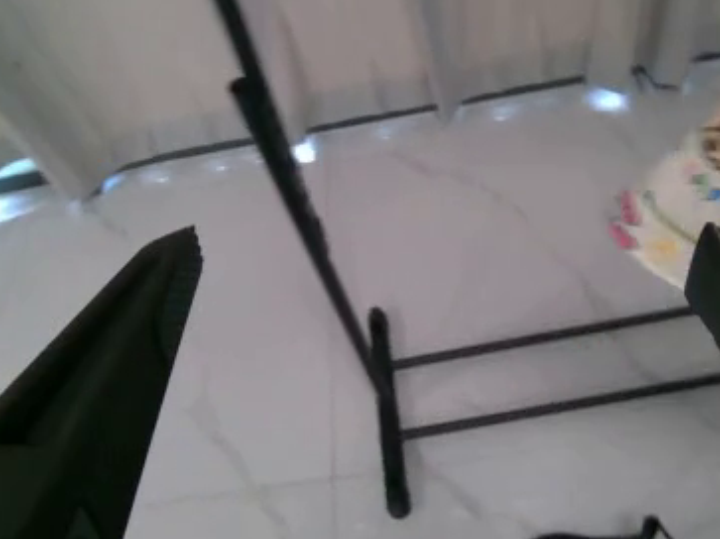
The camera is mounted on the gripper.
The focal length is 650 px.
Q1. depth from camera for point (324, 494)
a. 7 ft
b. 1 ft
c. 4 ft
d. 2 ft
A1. c.

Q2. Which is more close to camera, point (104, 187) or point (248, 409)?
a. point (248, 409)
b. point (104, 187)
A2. a.

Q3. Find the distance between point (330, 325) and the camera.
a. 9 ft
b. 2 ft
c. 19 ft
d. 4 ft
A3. d.

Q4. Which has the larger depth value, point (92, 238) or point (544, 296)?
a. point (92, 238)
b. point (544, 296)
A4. a.

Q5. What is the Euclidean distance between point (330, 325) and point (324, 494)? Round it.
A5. 1 ft

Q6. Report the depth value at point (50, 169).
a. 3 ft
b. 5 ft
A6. b.

